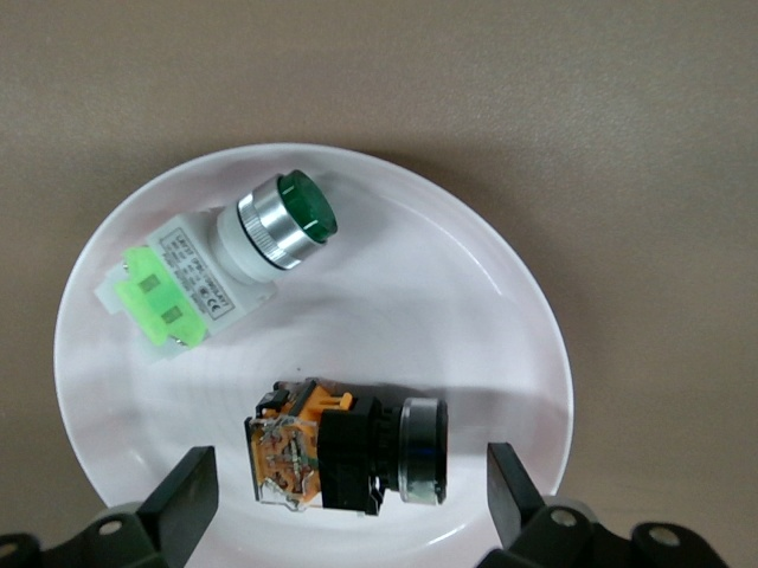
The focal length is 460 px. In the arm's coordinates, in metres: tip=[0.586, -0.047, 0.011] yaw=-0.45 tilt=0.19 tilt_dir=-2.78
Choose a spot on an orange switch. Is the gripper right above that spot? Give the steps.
Orange switch: pixel (344, 450)
Going straight down, the gripper lands at: (351, 452)
Gap right in the image ≈ -0.001 m
Gap up in the image ≈ 0.009 m
Image right, in the arm's axes = (cos(yaw), sin(yaw)) = (cos(-0.45), sin(-0.45)) = (0.900, -0.435)
Image up, in the arm's axes = (-sin(yaw), cos(yaw)) = (0.435, 0.900)
Move = gap right × image right + gap up × image up = -0.001 × (0.900, -0.435) + 0.009 × (0.435, 0.900) = (0.003, 0.009) m
Target = tip + move = (0.586, -0.047) + (0.003, 0.009) = (0.589, -0.038) m
Distance to move = √(0.003² + 0.009²) = 0.009 m
Lined up (within 0.02 m)? 0.009 < 0.02, so yes
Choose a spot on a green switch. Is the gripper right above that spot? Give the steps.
Green switch: pixel (226, 266)
Going straight down, the gripper lands at: (351, 452)
Gap right in the image ≈ -0.035 m
Gap up in the image ≈ 0.070 m
Image right, in the arm's axes = (cos(yaw), sin(yaw)) = (cos(-0.45), sin(-0.45)) = (0.900, -0.435)
Image up, in the arm's axes = (-sin(yaw), cos(yaw)) = (0.435, 0.900)
Move = gap right × image right + gap up × image up = -0.035 × (0.900, -0.435) + 0.070 × (0.435, 0.900) = (-0.001, 0.078) m
Target = tip + move = (0.586, -0.047) + (-0.001, 0.078) = (0.585, 0.031) m
Distance to move = √((-0.001)² + 0.078²) = 0.078 m
Lined up (within 0.02 m)? 0.078 ≥ 0.02, so no
